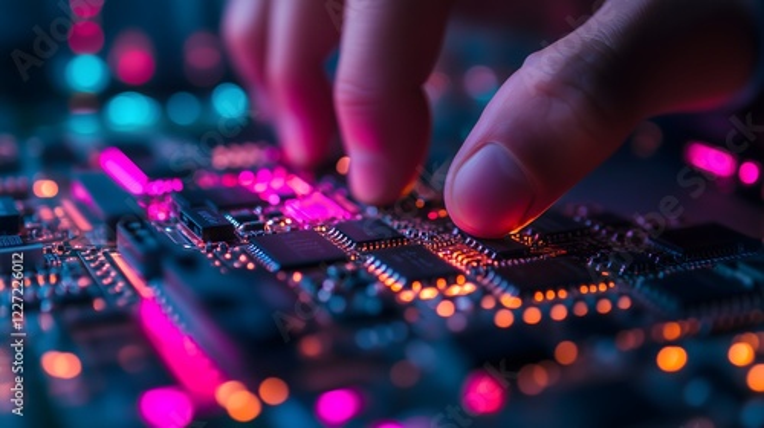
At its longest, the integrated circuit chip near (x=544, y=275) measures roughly 2 cm.
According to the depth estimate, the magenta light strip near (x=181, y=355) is 18 cm from the camera.
